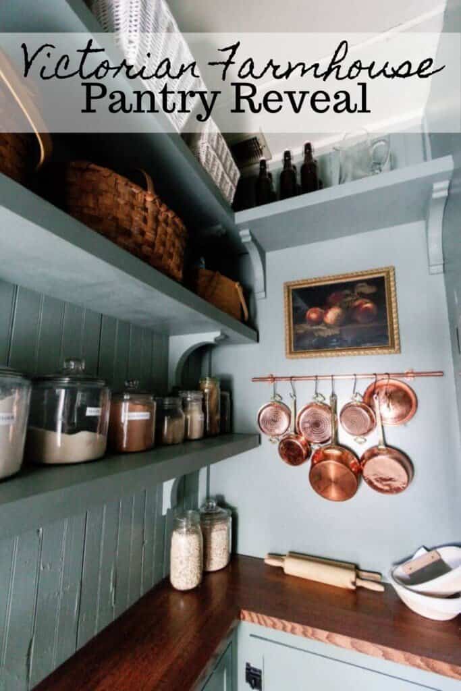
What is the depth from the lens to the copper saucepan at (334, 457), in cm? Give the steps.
Edge pixels: (335, 395), (320, 496)
Actual span across the line of sight ~ 33.2 cm
Span in the image = sqrt((335 - 320)**2 + (496 - 395)**2) = 102 px
Focal length ~ 330 px
Depth = focal length * actual span / span in the image = 330 * 33.2 / 102 = 107.4 cm
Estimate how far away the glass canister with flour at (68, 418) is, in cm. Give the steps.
Edge pixels: (68, 359), (68, 464)
Actual span across the line of sight ~ 18.5 cm
Span in the image = 464 - 359 = 105 px
Depth = focal length * actual span / span in the image = 330 * 18.5 / 105 = 58.1 cm
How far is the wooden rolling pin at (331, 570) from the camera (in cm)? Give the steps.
Edge pixels: (263, 559), (384, 583)
Actual span across the line of sight ~ 37.5 cm
Span in the image = sqrt((384 - 263)**2 + (583 - 559)**2) = 123 px
Depth = focal length * actual span / span in the image = 330 * 37.5 / 123 = 100.6 cm
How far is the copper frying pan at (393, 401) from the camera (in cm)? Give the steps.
Edge pixels: (375, 380), (410, 420)
Actual span across the line of sight ~ 16.8 cm
Span in the image = sqrt((410 - 375)**2 + (420 - 380)**2) = 53 px
Depth = focal length * actual span / span in the image = 330 * 16.8 / 53 = 104.6 cm
